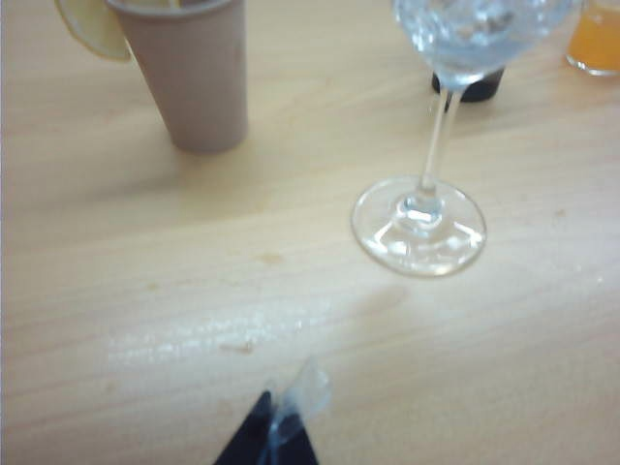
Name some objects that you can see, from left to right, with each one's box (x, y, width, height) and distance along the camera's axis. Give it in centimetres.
- lemon slice: [55, 0, 125, 61], 23.1 cm
- pinkish-brown cup: [106, 0, 142, 152], 23.4 cm
- clear wine glass: [352, 0, 223, 276], 24.6 cm
- glass of orange juice: [566, 0, 54, 76], 34.6 cm

